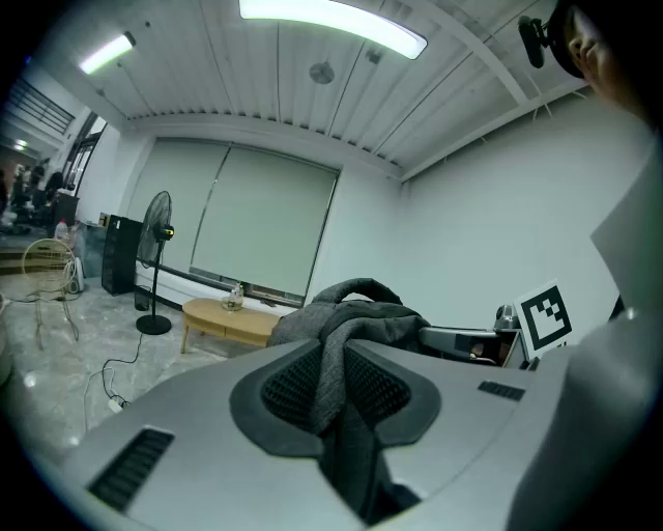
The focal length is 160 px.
Determine the distance from the spot at pixel (290, 278) to the spot at pixel (212, 207). (Unit: feet) Answer: 5.8 ft
Let me know whether the spot at pixel (330, 197) is farther from the camera than 4.4 ft. Answer: yes
The spot at pixel (439, 247) and the spot at pixel (408, 239): how much farther off is the second one (feet)? Answer: 2.0 ft
Distance of the spot at pixel (197, 183) from the lens (feet)? Answer: 6.6 ft
Quick one: depth of the spot at pixel (212, 207) (feet)? Answer: 7.0 ft
